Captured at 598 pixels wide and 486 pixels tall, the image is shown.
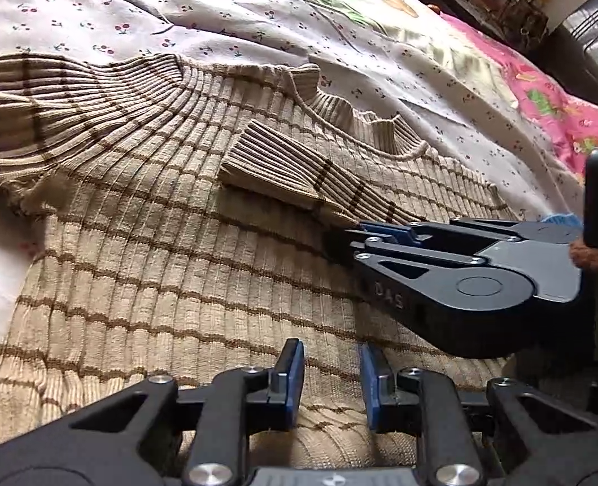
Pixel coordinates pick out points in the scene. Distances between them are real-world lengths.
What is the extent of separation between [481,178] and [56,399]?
41.4 cm

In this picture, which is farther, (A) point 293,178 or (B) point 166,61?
(B) point 166,61

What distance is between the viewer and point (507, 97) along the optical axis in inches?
28.39

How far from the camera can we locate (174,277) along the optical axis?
0.634 feet

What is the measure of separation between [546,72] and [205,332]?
1.56 m

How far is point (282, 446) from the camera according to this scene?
0.15 meters

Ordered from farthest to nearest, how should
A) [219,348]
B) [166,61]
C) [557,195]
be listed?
1. [557,195]
2. [166,61]
3. [219,348]

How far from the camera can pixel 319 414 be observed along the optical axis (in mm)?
165

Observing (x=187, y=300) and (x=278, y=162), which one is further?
(x=278, y=162)

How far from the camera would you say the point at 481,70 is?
28.90 inches

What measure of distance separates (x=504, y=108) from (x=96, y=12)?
653 mm

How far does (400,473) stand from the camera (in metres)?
0.06

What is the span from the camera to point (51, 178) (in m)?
0.18

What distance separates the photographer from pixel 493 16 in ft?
4.62

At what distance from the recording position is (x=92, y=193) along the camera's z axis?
19.5 centimetres

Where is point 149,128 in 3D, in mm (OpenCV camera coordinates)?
(-90, -68, 235)

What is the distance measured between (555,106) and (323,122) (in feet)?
2.58

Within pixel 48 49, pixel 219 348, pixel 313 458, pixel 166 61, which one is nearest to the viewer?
pixel 313 458

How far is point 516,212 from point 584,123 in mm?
607

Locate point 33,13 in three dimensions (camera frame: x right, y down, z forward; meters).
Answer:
(-0.210, -0.178, 0.243)

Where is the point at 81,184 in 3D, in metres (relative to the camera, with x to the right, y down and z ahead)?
(-0.111, -0.030, 0.192)

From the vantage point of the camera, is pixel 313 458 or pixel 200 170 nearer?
pixel 313 458

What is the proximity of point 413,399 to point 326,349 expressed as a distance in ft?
0.35
